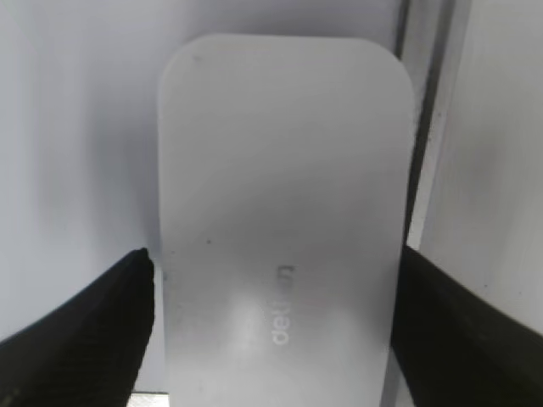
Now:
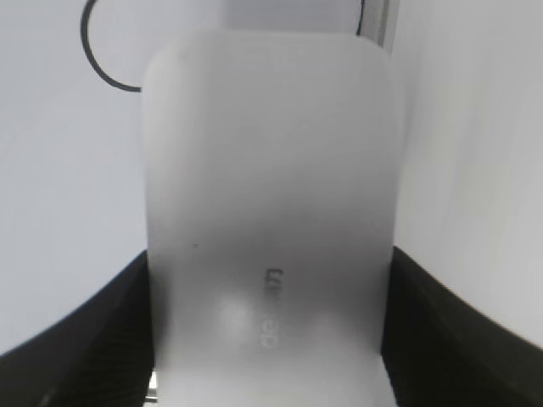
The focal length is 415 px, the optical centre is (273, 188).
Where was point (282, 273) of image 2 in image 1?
moved
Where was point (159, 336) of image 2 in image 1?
on the gripper
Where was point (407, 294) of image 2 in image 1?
on the gripper
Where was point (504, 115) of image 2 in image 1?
out of view
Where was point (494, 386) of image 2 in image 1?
on the gripper
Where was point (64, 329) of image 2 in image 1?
on the gripper
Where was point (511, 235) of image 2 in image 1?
out of view
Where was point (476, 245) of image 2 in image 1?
out of view
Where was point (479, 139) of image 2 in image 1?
out of view
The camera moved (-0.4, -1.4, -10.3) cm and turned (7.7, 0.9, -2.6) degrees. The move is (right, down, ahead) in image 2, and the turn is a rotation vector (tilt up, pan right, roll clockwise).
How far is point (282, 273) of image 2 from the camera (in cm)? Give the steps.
In image 1: it moved, so can't triangulate
Depth ≈ 9.8 cm
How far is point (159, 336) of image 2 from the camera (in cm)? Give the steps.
In image 1: it moves with the camera, so can't triangulate
Depth ≈ 10.5 cm
